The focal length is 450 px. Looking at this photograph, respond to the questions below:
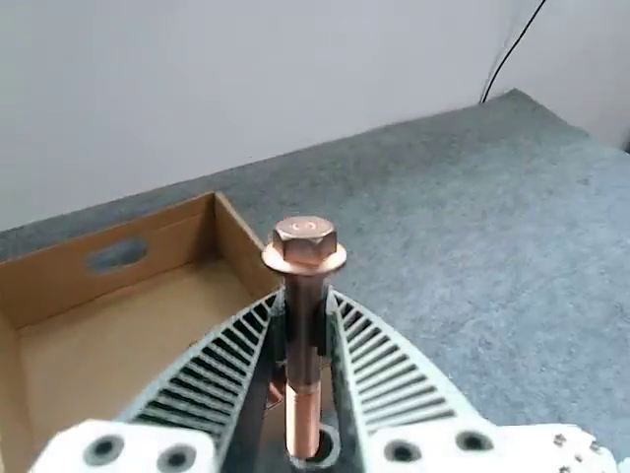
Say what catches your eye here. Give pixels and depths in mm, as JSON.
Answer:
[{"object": "copper bolt", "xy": [303, 258], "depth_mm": 112}]

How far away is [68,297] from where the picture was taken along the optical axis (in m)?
0.333

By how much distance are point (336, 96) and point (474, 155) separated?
18.7 cm

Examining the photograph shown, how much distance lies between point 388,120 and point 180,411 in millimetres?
578

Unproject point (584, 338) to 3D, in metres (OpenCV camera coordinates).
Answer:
(0.224, 0.087, 0.363)

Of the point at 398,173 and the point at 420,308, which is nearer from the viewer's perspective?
the point at 420,308

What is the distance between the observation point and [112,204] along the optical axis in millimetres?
443

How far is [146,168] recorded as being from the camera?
0.467 m

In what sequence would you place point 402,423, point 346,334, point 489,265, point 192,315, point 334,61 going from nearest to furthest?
point 402,423
point 346,334
point 192,315
point 489,265
point 334,61

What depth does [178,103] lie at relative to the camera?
0.444 meters

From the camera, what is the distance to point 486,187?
19.93 inches

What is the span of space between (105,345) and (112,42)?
9.76 inches

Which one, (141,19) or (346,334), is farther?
(141,19)

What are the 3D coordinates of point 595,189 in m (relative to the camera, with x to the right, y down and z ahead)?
(0.335, -0.049, 0.522)

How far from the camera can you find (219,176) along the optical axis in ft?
1.585

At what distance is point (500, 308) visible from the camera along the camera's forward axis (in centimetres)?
37.8

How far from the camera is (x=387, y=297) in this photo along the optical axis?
0.378m

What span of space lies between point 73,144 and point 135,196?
74 mm
